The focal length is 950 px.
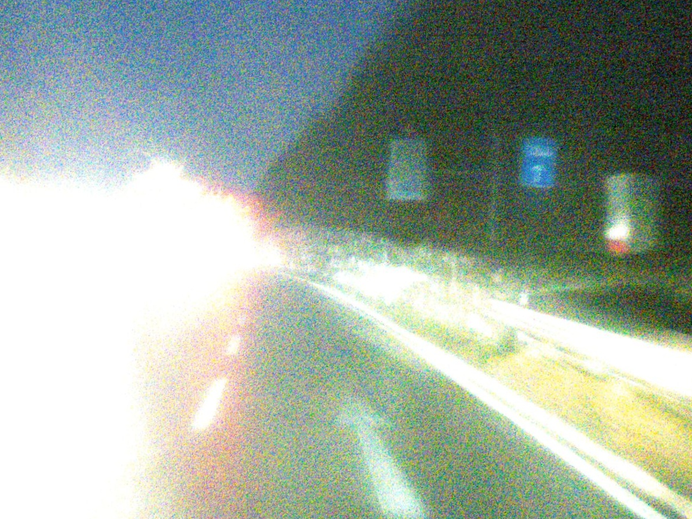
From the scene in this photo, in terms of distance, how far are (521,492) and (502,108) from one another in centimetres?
782

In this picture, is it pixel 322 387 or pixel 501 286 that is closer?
pixel 322 387

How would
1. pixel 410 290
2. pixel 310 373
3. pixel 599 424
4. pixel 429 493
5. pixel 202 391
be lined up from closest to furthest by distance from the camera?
pixel 429 493, pixel 599 424, pixel 202 391, pixel 310 373, pixel 410 290

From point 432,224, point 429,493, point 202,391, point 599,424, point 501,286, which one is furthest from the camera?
point 432,224

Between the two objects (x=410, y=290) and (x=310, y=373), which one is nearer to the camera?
(x=310, y=373)

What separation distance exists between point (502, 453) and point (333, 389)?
139 inches

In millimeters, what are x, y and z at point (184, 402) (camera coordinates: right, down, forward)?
(-1565, 1318, 9216)

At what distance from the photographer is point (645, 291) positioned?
566 inches

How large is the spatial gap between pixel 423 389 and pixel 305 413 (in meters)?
1.93

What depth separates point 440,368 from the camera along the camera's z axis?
43.6 feet

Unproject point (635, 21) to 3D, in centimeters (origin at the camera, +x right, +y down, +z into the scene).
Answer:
(530, -415, 1746)

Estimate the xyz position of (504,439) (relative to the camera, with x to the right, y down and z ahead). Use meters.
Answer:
(1.27, 1.38, 7.70)

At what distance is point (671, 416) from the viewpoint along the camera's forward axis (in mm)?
6749

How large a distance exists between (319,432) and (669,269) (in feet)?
27.5

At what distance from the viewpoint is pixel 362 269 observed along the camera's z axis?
25.5 m

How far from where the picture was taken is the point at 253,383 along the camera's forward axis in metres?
11.1

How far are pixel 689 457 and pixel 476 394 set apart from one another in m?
4.06

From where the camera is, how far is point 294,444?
748 cm

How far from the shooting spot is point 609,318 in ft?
45.9

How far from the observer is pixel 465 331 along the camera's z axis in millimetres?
16258

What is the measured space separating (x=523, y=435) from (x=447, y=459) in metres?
1.22

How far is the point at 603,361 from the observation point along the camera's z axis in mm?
9165
